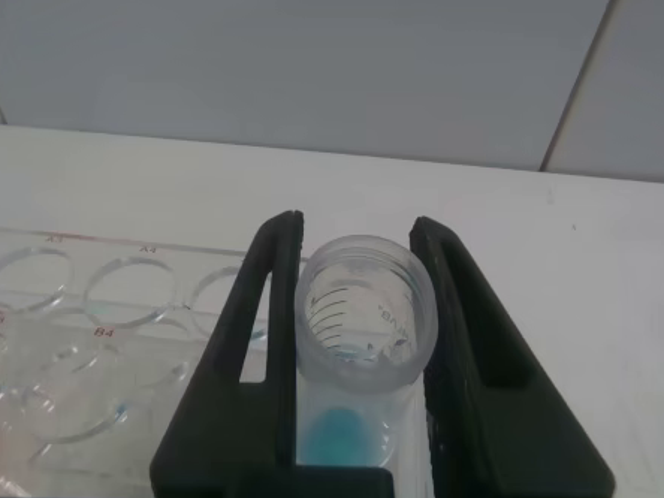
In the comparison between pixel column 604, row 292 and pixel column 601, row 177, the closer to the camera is pixel column 604, row 292.
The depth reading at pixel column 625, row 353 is 23.5 cm.
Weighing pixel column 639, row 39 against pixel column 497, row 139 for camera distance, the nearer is pixel column 639, row 39.
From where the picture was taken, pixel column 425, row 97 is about 31.4 cm away.
